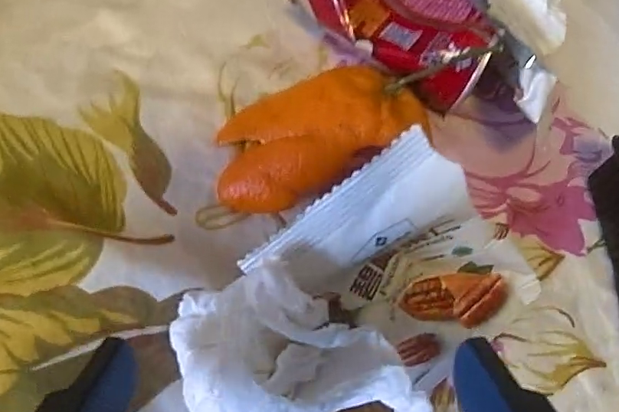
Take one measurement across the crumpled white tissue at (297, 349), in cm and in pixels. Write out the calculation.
Actual size ≈ 5.9 cm
Edges: (176, 361), (388, 341)
Size in pixels = √((388 - 176)² + (361 - 341)²) = 213 px
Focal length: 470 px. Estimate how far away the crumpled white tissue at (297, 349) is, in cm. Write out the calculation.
Distance = focal length × actual size / size in pixels = 470 × 5.9 / 213 = 13.0 cm
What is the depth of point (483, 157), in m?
0.193
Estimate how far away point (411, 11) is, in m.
0.173
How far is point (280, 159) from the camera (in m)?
0.154
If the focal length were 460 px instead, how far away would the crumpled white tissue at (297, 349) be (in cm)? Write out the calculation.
Distance = focal length × actual size / size in pixels = 460 × 5.9 / 213 = 12.7 cm
